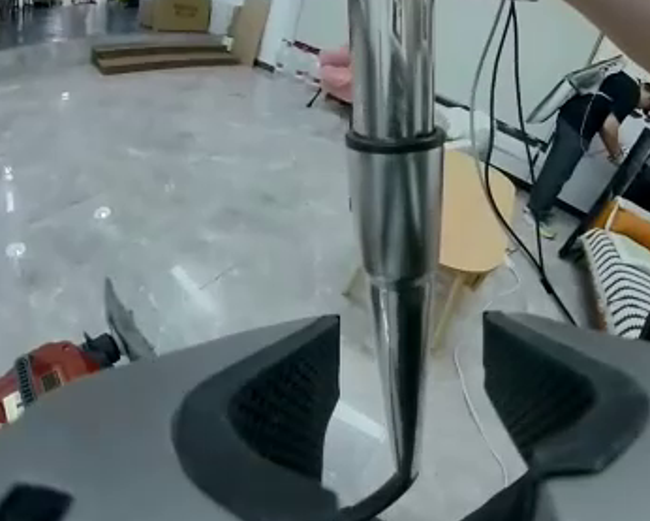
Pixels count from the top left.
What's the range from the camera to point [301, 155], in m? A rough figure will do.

Maybe 1.94 m.

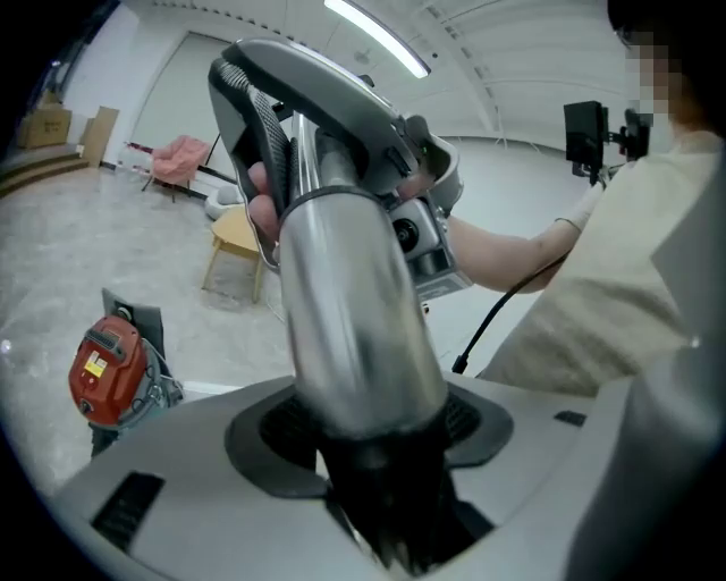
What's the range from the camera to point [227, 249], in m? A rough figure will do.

Maybe 0.91 m.

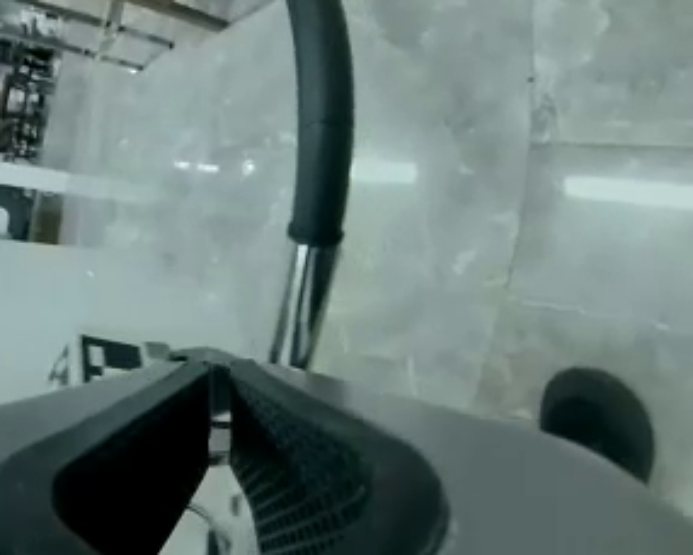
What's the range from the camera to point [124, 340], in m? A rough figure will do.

Maybe 0.23 m.

